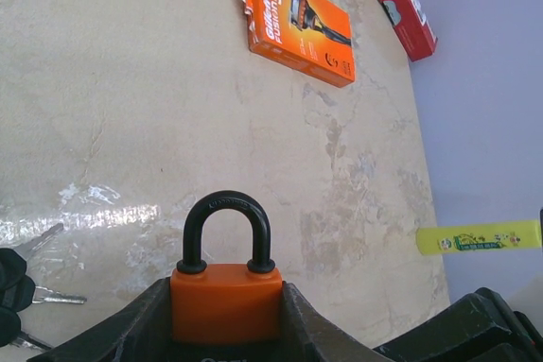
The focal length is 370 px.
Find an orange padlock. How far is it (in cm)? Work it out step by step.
Position in the image: (224, 303)
Edge pixels: (170, 286), (281, 287)
Apparent size = √((281 - 170)² + (287 - 286)²) = 111 px
True size ≈ 4.0 cm
Depth = focal length · true size / apparent size = 370 · 4.0 / 111 = 13.3 cm
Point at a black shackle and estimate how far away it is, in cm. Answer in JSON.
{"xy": [236, 201], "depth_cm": 13.0}
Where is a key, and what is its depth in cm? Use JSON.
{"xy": [18, 297], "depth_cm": 24.0}
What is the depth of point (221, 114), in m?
0.38
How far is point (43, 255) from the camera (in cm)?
25.7
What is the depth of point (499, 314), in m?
0.15
